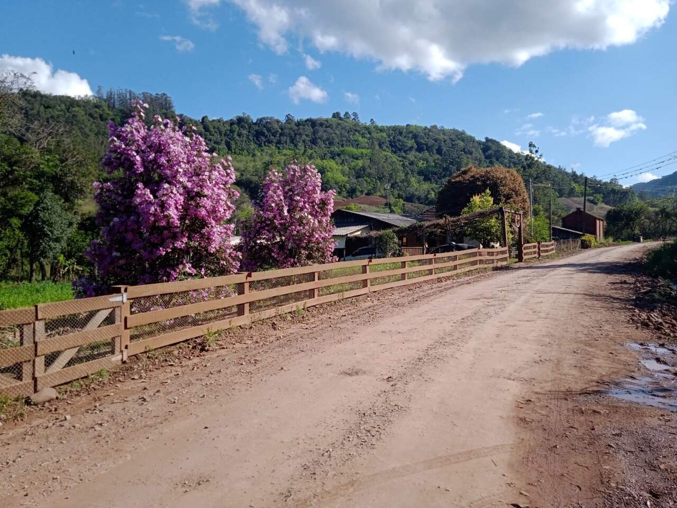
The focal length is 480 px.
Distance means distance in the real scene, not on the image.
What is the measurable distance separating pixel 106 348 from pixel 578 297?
11.3m

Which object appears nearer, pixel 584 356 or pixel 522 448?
pixel 522 448

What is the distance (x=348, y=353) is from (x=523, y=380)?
2502 millimetres

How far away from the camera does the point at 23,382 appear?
5.10 meters

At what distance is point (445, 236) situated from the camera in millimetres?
41219

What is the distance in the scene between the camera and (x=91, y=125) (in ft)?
242

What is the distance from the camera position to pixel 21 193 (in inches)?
1201

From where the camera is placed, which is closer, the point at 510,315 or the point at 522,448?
the point at 522,448

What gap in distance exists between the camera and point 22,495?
334 cm

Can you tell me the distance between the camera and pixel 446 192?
5356cm

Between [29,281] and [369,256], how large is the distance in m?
22.8

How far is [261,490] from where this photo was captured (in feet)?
11.0

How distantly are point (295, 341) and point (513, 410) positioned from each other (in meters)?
4.11

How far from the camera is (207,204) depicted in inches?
352

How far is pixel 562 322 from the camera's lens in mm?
9305

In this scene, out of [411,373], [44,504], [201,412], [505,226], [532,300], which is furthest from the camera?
[505,226]

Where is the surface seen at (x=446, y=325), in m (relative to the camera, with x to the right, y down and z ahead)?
(2.07, 1.36, 9.12)

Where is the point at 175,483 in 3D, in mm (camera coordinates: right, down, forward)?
(-1180, 1668, 3459)

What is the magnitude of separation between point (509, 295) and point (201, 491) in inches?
451

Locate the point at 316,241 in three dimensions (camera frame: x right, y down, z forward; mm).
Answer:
(-613, -339, 12992)

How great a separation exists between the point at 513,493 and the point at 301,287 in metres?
7.74

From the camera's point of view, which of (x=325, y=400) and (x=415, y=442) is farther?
(x=325, y=400)

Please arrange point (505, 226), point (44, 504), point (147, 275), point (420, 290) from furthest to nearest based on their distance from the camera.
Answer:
point (505, 226) > point (420, 290) > point (147, 275) > point (44, 504)
